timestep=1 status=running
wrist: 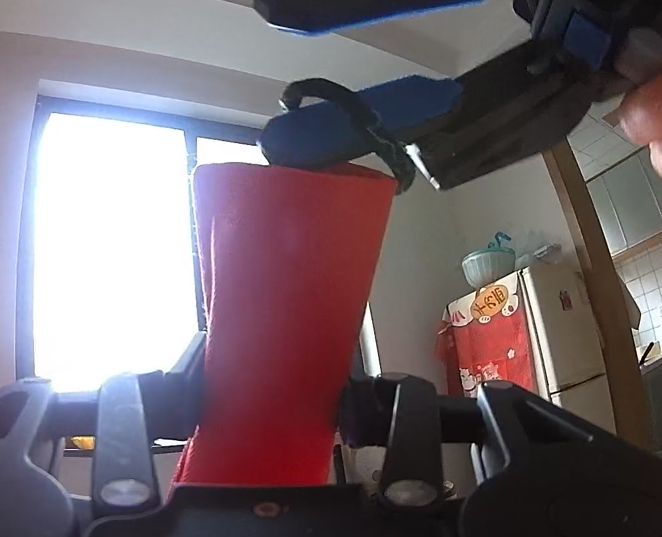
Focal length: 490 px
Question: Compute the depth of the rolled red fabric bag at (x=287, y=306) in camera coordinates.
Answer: 0.11 m

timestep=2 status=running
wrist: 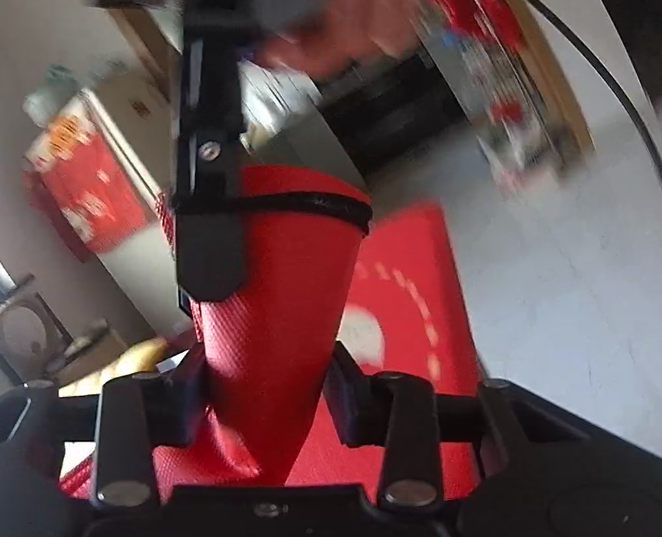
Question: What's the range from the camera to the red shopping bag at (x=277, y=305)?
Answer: 0.12 m

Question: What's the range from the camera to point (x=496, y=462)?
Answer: 0.08 m

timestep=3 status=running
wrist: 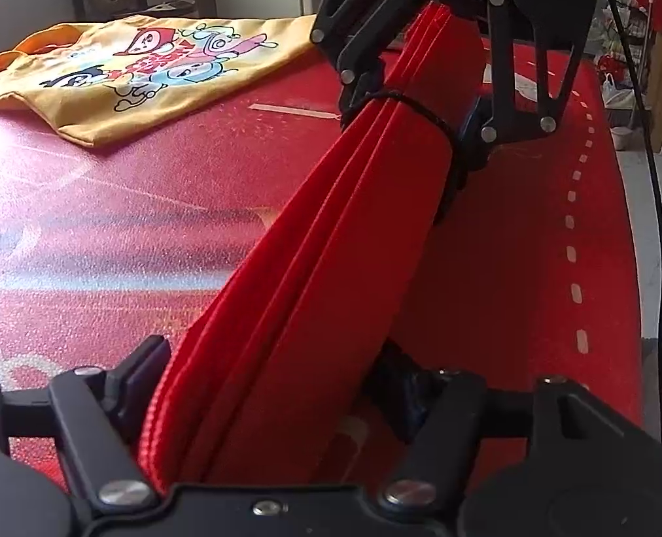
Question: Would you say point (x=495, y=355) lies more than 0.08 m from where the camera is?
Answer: yes

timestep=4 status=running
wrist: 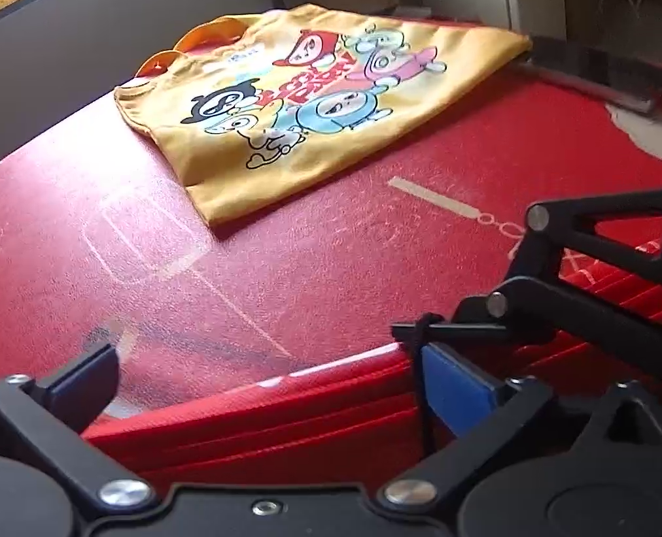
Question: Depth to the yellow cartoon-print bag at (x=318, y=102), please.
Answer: 0.44 m

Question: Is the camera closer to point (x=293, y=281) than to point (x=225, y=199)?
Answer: yes

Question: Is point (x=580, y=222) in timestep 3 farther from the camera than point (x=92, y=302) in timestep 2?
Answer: no

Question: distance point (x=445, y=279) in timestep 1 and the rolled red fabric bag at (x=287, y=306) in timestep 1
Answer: 2.43 m

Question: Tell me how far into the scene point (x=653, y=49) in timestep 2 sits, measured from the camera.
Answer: 2.22 m

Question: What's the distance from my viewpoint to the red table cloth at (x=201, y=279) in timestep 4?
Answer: 0.30 m

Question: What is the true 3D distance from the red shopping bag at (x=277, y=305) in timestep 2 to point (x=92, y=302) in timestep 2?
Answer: 2.10 m

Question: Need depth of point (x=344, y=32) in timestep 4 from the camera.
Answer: 0.57 m

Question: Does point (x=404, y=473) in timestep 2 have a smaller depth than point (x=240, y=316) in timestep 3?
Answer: yes

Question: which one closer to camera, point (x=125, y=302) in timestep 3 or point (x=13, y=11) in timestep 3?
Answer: point (x=125, y=302) in timestep 3

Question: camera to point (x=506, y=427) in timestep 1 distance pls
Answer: 0.08 m

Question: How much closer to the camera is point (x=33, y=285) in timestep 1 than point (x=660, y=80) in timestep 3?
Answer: 0.28 m

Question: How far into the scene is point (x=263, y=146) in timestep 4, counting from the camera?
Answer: 0.38 m

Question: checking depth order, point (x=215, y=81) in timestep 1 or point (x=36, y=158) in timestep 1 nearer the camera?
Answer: point (x=36, y=158) in timestep 1

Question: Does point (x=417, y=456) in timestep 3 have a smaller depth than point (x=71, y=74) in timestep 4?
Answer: yes

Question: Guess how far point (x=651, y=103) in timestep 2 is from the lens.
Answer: 1.92 m

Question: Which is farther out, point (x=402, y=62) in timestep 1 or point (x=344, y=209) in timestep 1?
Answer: point (x=402, y=62) in timestep 1

